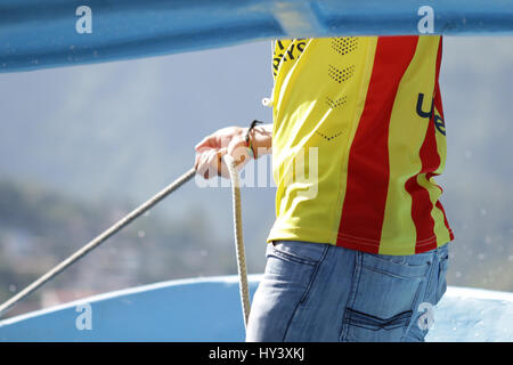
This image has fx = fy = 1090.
What's the depth to the white rope @ <238, 236>? A rough figure will do. Answer: 2.7 m
What's the depth to the yellow and red striped jersey? A rough figure will do. Answer: 2.0 m
What's the depth to point <303, 240>? A rough figure will do. Answer: 2.0 m
What's the depth to the blue jeans? A rough figure will do. Answer: 2.0 m
What's the depth to point <294, 276>? A rough figure will do. Answer: 2.0 m
What's the depth to point <192, 25>? A rough figure will do. Answer: 1.6 m
